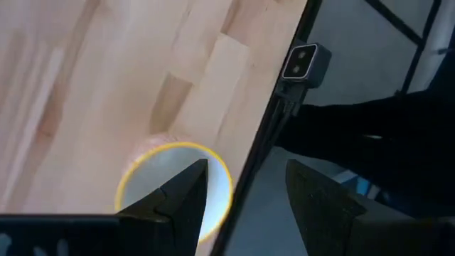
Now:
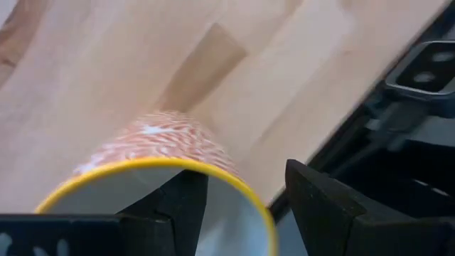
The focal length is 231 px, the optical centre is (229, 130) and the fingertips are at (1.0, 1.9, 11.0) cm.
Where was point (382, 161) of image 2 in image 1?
[292, 128]
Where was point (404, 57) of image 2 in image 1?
[286, 59]
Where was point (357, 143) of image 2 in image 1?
[280, 116]
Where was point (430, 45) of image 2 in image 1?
[294, 50]
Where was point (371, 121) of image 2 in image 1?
[283, 101]
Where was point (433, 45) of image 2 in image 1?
[295, 49]
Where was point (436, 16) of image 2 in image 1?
[295, 30]
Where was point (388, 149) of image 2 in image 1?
[293, 114]
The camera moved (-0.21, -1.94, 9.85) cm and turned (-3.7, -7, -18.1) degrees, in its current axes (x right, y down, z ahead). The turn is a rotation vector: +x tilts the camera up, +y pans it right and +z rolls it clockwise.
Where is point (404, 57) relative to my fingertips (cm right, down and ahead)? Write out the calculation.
Match in image 1: (286, 59)
Lens distortion: small
Corrected for the turn = (286, 59) rotated by (3.7, 7, 18.1) degrees = (341, 66)
Disparity in x = 341 - 404 = -63 px
Pixels from centre = 341 - 229 = 112 px
Depth = (focal length * move right - pixels from centre * move ahead) / disparity = (231 * (-0.21) - 112 * 9.85) / (-63) = (-48.51 - 1103.2) / (-63) = -1151.71 / (-63) = 18.3 cm
Right of the camera: about 14.1 cm
Down from the camera: about -5.8 cm
Offset = (right, down, depth) - fingertips = (14.1, -5.8, 18.3) - (1.0, 1.9, 11.0) = (13.1, -7.7, 7.3) cm
Between the fingers? no
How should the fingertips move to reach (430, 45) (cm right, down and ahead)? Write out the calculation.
Match in image 1: (294, 50)
Lens distortion: small
Corrected for the turn = (294, 50) rotated by (3.7, 7, 18.1) degrees = (353, 59)
Disparity in x = 353 - 430 = -77 px
Pixels from centre = 353 - 229 = 124 px
Depth = (focal length * move right - pixels from centre * move ahead) / disparity = (231 * (-0.21) - 124 * 9.85) / (-77) = (-48.51 - 1221.4) / (-77) = -1269.91 / (-77) = 16.5 cm
Right of the camera: about 14.6 cm
Down from the camera: about -6.1 cm
Offset = (right, down, depth) - fingertips = (14.6, -6.1, 16.5) - (1.0, 1.9, 11.0) = (13.6, -8.0, 5.5) cm
Between the fingers? no
